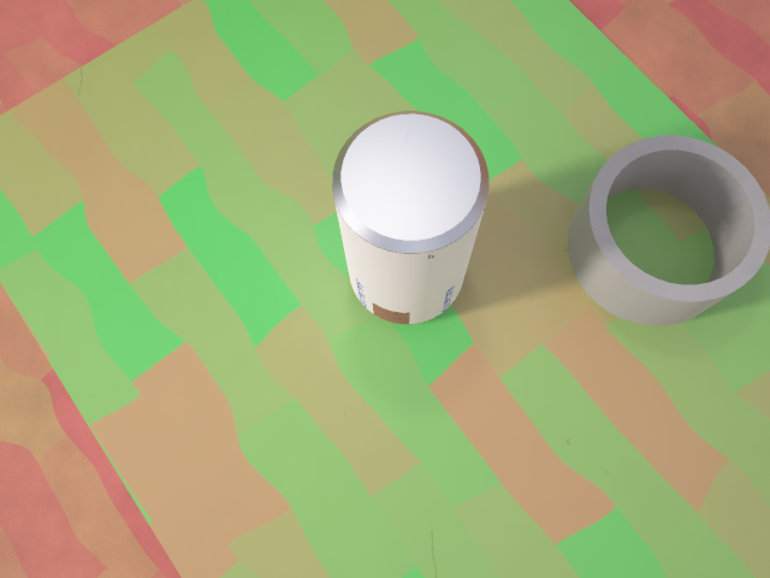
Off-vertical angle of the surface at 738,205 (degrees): 0
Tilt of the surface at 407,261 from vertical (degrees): 0
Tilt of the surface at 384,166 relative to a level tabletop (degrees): 0
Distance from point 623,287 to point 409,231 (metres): 0.140
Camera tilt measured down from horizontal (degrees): 72
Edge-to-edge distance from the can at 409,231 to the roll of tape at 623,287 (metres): 0.062
